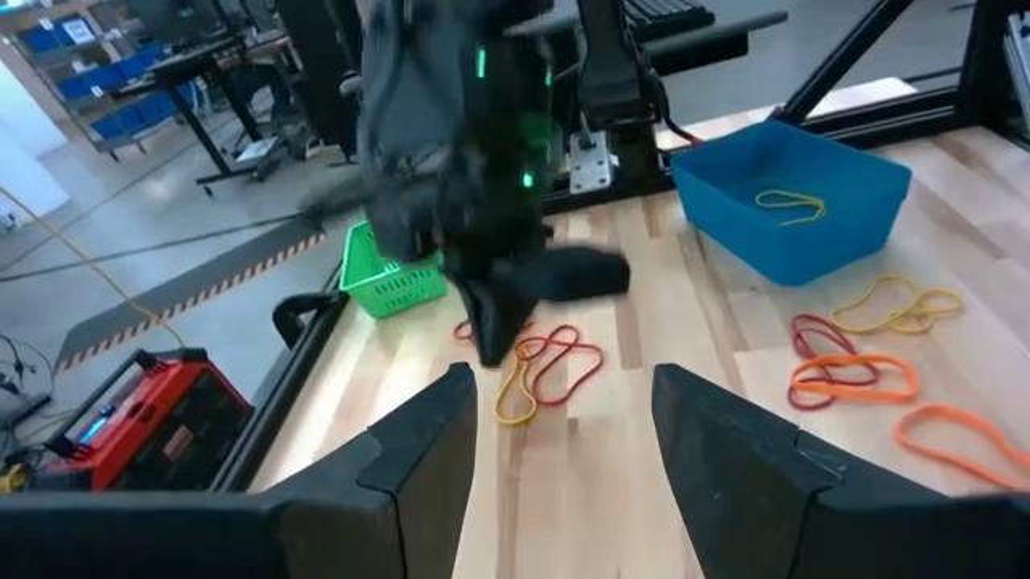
If the camera pans steadily, which direction, left or right, keeps the blue basket at pixel [770, 158] in view the longest?
A: right
B: left
A
A crop window starts centred on the image; to bring it closer to the blue basket at pixel [770, 158], should it slide left or right?
A: right
B: left
A
